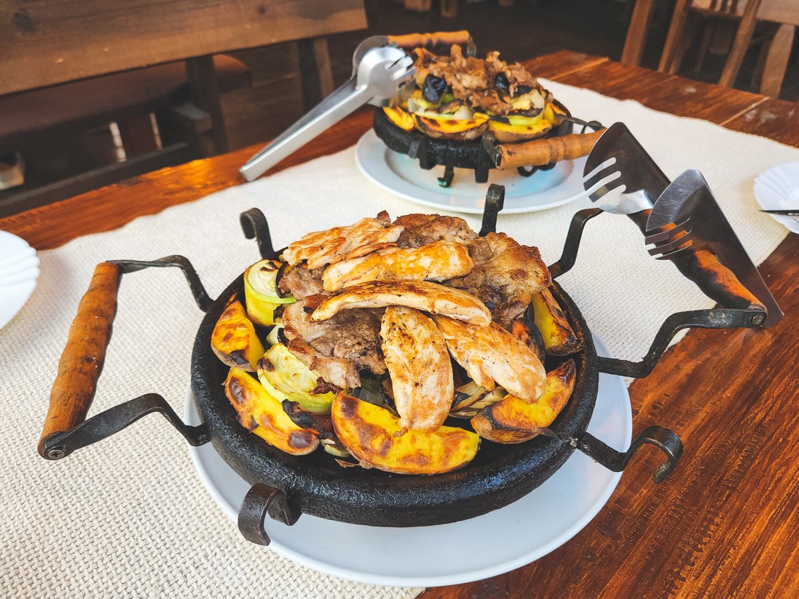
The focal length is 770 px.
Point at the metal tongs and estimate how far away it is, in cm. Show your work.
Pixel: (351, 96)
Edges: (244, 177), (403, 51)
Size in pixels = √((403 − 244)² + (177 − 51)²) = 203 px
Actual size ≈ 26.1 cm
Distance from the camera = focal length × actual size / size in pixels = 770 × 26.1 / 203 = 99.0 cm
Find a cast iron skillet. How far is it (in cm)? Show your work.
Pixel: (317, 468)
Edges: (53, 400), (682, 444)
Size in pixels = √((682 − 53)² + (444 − 400)²) = 631 px
Actual size ≈ 39.0 cm
Distance from the camera = focal length × actual size / size in pixels = 770 × 39.0 / 631 = 47.6 cm
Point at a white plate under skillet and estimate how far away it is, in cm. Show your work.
Pixel: (454, 539)
Edges: (233, 520), (614, 488)
Size in pixels = √((614 − 233)² + (520 − 488)²) = 382 px
Actual size ≈ 25.2 cm
Distance from the camera = focal length × actual size / size in pixels = 770 × 25.2 / 382 = 50.8 cm
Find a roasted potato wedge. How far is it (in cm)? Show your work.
Pixel: (396, 444)
Edges: (334, 422), (470, 460)
Size in pixels = √((470 − 334)² + (460 − 422)²) = 141 px
Actual size ≈ 8.5 cm
Distance from the camera = focal length × actual size / size in pixels = 770 × 8.5 / 141 = 46.4 cm
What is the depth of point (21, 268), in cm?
75.3
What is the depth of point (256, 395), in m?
0.49
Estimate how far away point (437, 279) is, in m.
0.51
